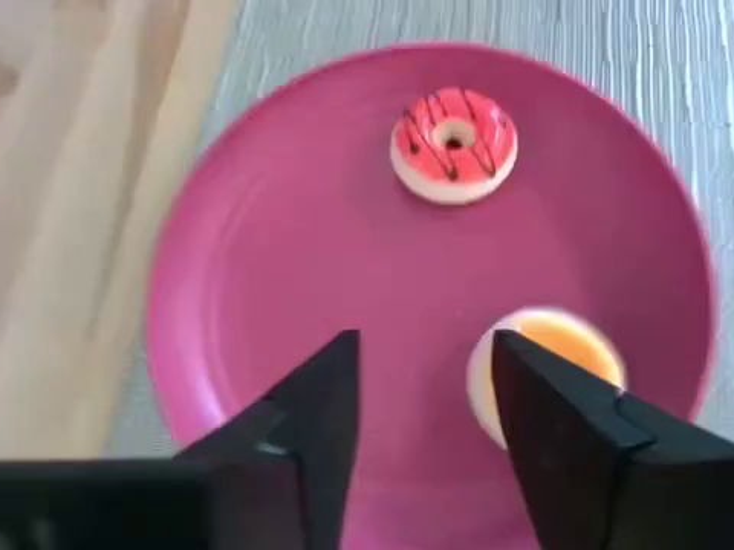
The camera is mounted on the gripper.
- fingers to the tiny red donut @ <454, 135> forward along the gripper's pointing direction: 4.3 inches
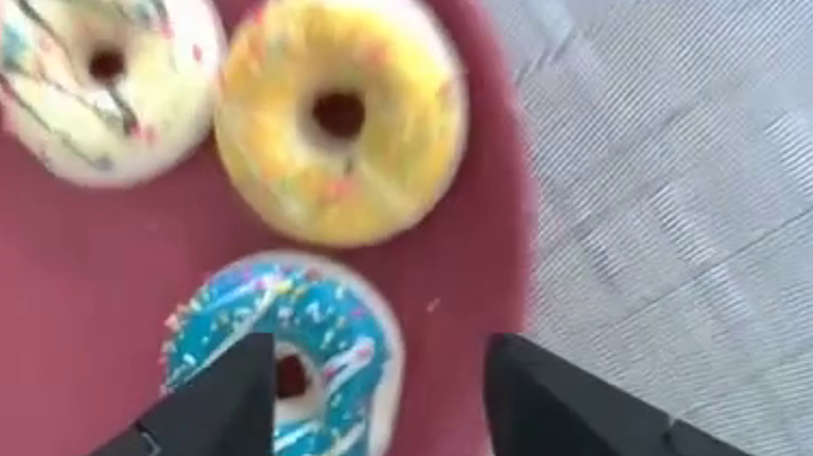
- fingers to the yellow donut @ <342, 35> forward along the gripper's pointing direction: 1.3 inches
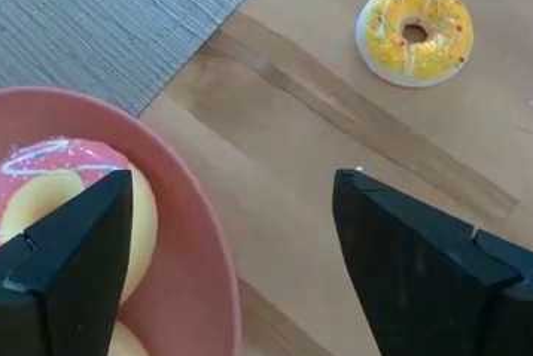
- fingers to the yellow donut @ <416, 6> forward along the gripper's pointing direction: 4.8 inches
